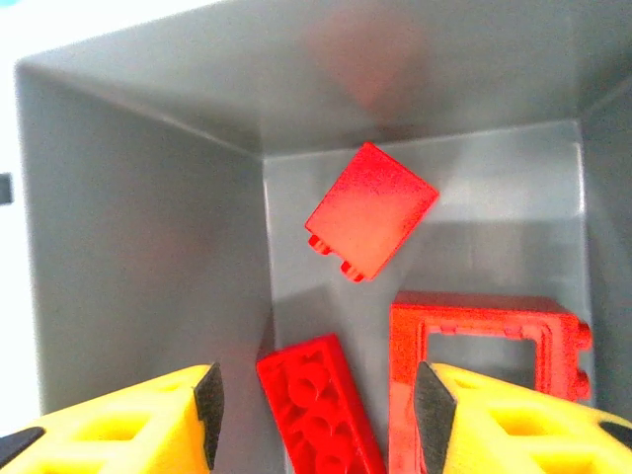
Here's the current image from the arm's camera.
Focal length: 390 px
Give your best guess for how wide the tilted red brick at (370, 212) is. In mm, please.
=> About 32 millimeters.
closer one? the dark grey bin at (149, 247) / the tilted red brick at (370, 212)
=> Going with the dark grey bin.
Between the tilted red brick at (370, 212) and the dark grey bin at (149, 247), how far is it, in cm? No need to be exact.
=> My estimate is 7 centimeters.
